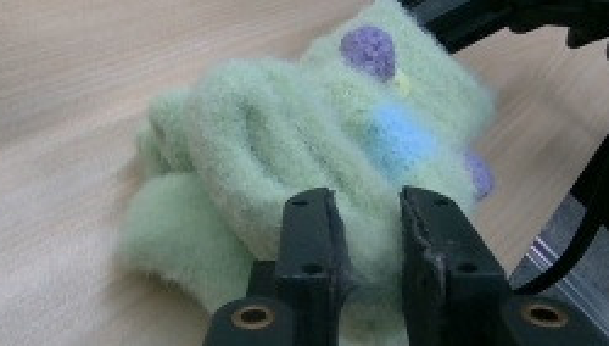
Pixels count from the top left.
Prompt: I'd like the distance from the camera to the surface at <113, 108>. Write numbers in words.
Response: Seventeen centimetres.

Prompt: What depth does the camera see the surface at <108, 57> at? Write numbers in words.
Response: Eighteen centimetres.

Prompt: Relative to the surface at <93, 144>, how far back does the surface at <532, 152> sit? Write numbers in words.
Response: Ten centimetres.

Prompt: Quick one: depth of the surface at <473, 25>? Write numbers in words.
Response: Seventeen centimetres.

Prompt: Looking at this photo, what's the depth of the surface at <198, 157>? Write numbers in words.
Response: Eleven centimetres.

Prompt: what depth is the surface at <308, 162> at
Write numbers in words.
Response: Eleven centimetres.

